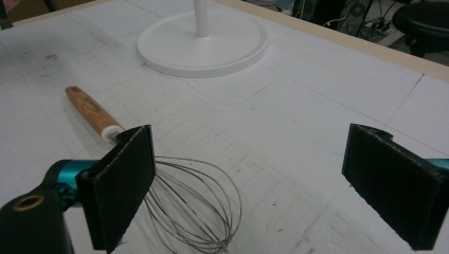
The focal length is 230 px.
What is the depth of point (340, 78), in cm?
29.3
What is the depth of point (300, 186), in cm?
19.1
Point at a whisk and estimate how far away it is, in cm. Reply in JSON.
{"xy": [194, 210], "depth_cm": 18.0}
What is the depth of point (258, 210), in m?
0.178
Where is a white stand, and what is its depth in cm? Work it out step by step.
Position in the image: (185, 52)
Edge pixels: (139, 38), (267, 38)
Size in pixels = 267 - 139 = 128 px
Physical size ≈ 20.3 cm
Depth = focal length * physical size / size in pixels = 230 * 20.3 / 128 = 36.5 cm
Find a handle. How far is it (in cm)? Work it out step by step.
Position in the image: (106, 127)
Edge pixels: (86, 119), (100, 104)
Size in pixels = sqrt((100 - 86)^2 + (119 - 104)^2) = 21 px
Physical size ≈ 2.1 cm
Depth = focal length * physical size / size in pixels = 230 * 2.1 / 21 = 23.0 cm
